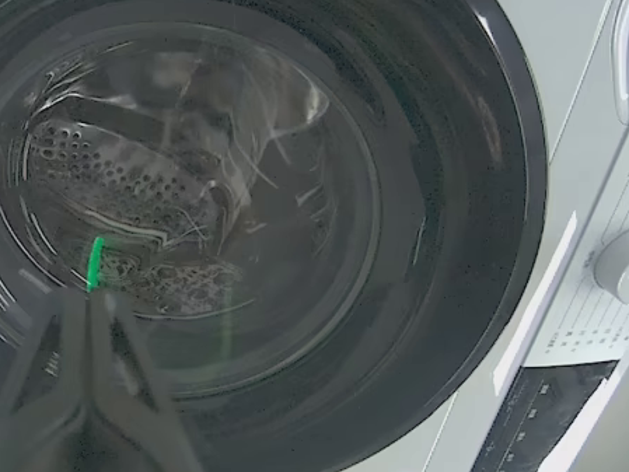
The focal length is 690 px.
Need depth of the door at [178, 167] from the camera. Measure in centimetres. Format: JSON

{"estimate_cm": 50.7}

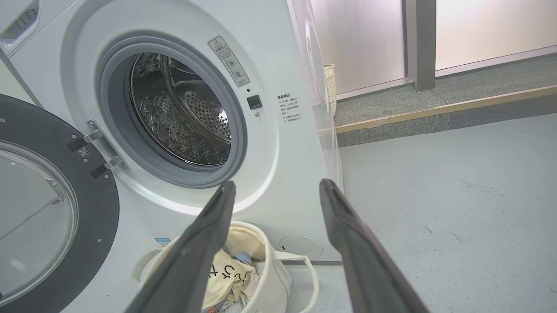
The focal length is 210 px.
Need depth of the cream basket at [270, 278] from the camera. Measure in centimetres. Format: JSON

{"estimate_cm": 39.6}

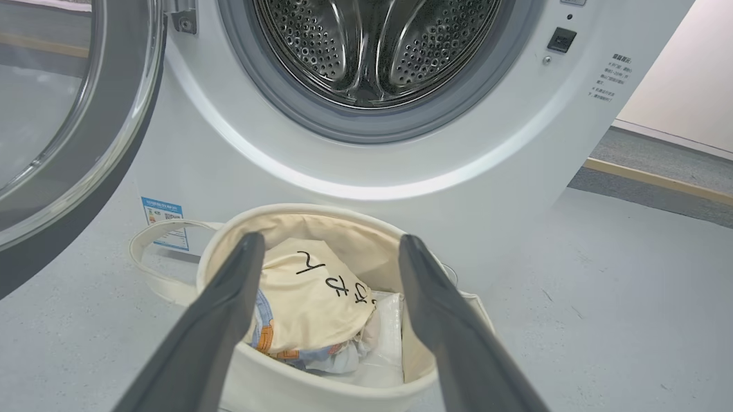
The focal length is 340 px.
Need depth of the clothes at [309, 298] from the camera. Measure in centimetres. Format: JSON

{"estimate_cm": 38.8}

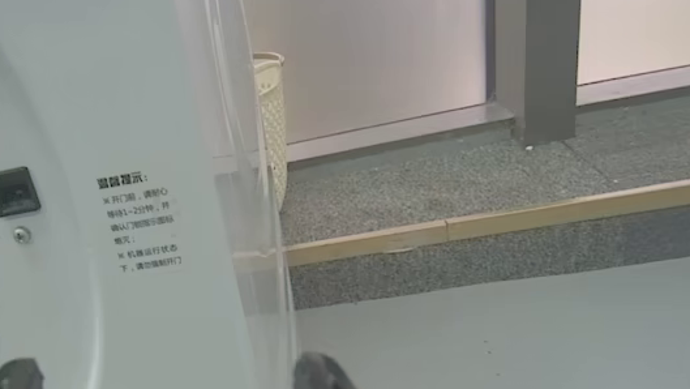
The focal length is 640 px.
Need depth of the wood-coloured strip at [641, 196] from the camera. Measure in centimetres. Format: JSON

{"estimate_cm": 102.9}

